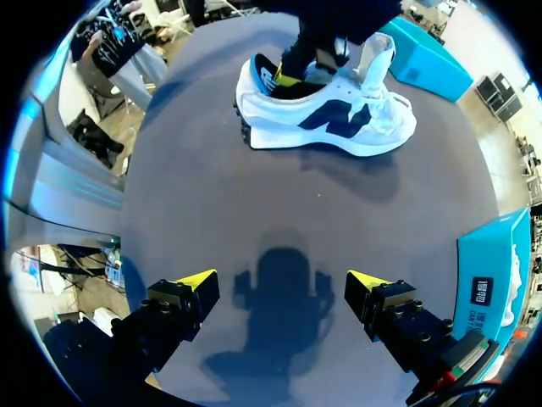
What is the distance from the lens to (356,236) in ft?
0.752

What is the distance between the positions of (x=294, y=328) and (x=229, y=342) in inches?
3.85

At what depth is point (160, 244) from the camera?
228 millimetres

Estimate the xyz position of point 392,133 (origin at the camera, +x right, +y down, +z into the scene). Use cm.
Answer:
(16.1, -11.0, 20.9)

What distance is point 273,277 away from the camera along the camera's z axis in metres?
0.219

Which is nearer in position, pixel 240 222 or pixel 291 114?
pixel 291 114

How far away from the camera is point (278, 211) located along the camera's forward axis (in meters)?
0.238

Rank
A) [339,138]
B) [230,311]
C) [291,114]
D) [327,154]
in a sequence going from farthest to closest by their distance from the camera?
[327,154]
[339,138]
[230,311]
[291,114]

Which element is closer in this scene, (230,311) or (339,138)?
(230,311)

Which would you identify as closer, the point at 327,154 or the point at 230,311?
the point at 230,311

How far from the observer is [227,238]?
0.756 feet

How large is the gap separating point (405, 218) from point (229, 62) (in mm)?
503

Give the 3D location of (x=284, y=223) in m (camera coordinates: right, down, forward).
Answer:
(0.003, 0.020, 0.234)

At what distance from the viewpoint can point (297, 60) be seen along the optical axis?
0.457ft

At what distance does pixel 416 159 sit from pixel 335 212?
0.657 ft

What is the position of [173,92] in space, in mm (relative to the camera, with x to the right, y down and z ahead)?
(-263, -277, 300)

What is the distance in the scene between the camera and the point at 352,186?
9.60 inches

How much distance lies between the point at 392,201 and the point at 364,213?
0.056 meters

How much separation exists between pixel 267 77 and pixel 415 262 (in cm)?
34.3

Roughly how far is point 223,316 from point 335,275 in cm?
16.7

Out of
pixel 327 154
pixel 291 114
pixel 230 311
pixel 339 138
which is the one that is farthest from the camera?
pixel 327 154

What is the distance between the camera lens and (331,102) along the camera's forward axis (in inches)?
6.73

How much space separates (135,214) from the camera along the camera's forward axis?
0.784ft
